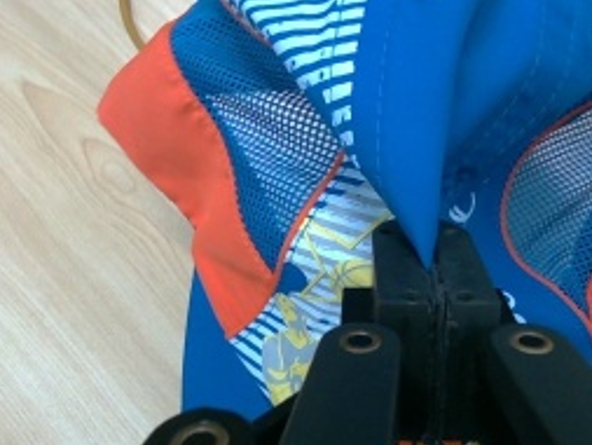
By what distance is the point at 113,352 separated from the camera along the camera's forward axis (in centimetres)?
26.9

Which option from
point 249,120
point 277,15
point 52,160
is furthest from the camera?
point 52,160

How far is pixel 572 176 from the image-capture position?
0.128 metres

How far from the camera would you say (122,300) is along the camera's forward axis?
10.85 inches

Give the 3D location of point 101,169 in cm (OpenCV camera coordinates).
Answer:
(-10.5, -2.9, 29.9)

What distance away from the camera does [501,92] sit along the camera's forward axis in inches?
4.05

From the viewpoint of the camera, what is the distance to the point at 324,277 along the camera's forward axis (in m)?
0.128

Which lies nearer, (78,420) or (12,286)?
(78,420)

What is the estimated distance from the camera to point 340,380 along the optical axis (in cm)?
6.2

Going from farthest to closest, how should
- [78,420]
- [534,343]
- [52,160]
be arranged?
[52,160] > [78,420] > [534,343]

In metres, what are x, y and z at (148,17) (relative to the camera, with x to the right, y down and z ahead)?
(-0.086, -0.122, 0.320)

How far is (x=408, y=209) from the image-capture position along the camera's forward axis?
0.092 m

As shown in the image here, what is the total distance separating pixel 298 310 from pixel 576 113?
0.291ft

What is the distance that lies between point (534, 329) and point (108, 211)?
25.9cm

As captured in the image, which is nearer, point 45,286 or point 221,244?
point 221,244

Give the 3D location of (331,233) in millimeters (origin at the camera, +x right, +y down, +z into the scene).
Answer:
(9, 3, 127)

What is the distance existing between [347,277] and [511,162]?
0.052 metres

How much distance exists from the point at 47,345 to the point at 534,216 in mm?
247

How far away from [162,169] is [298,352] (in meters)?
0.067

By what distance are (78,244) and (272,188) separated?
0.621 feet

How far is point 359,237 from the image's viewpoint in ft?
0.406

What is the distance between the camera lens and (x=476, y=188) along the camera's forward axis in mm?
126

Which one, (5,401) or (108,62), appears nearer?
(5,401)
